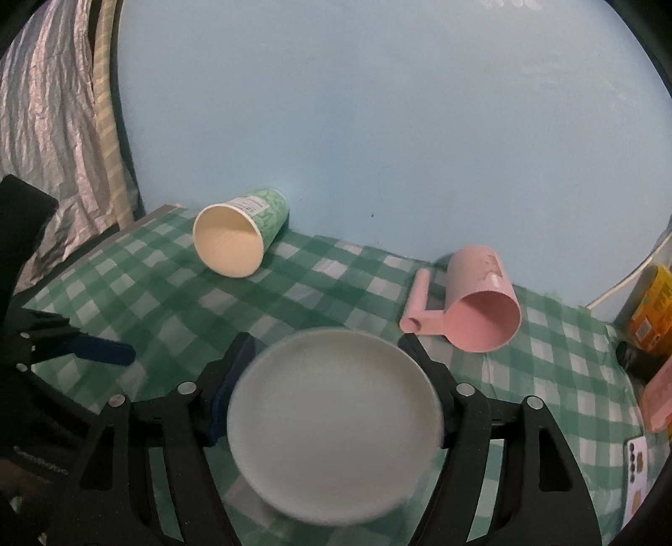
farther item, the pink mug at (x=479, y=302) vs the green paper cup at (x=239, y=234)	The green paper cup
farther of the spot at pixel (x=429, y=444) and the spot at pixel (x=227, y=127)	The spot at pixel (x=227, y=127)
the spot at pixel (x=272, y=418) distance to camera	66 millimetres
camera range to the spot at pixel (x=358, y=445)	63 millimetres
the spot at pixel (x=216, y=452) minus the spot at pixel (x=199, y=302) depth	-111 millimetres
